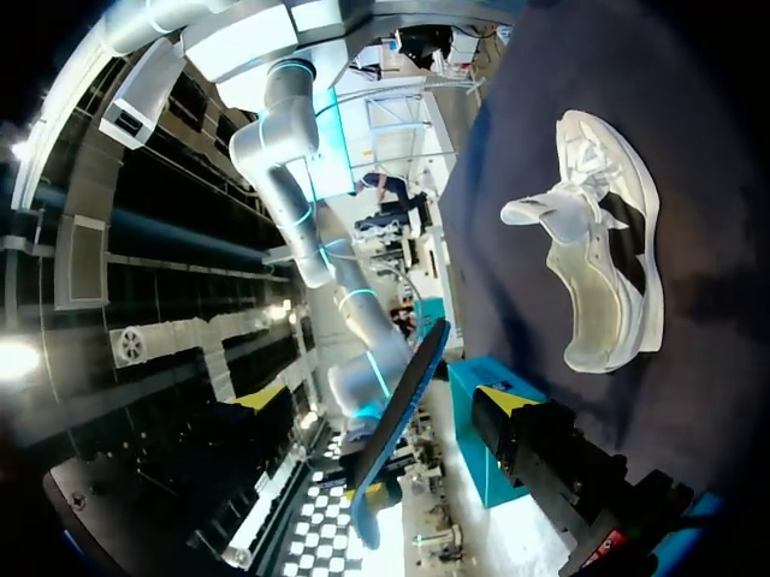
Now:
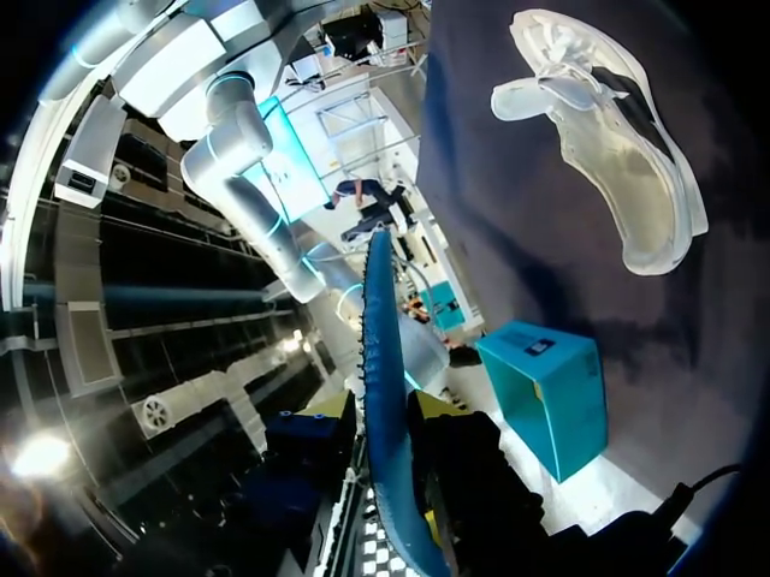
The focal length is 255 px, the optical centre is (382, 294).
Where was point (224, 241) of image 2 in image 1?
[241, 194]
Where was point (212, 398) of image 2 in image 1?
[188, 344]
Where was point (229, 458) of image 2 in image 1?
[189, 406]
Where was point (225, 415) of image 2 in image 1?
[197, 364]
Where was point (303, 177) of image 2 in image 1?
[336, 161]
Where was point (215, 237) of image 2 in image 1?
[234, 188]
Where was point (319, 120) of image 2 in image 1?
[366, 109]
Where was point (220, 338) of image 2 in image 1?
[211, 287]
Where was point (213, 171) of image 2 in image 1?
[259, 156]
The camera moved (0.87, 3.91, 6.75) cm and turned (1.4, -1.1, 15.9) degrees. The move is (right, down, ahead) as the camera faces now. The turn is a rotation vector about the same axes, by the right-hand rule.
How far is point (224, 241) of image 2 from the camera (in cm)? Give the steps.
Match in image 1: (241, 194)
Lens distortion: too large to triangulate
Depth by eye ≈ 545.2 cm
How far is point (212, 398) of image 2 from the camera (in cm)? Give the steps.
Match in image 1: (188, 344)
Lens distortion: too large to triangulate
Depth by eye ≈ 365.1 cm
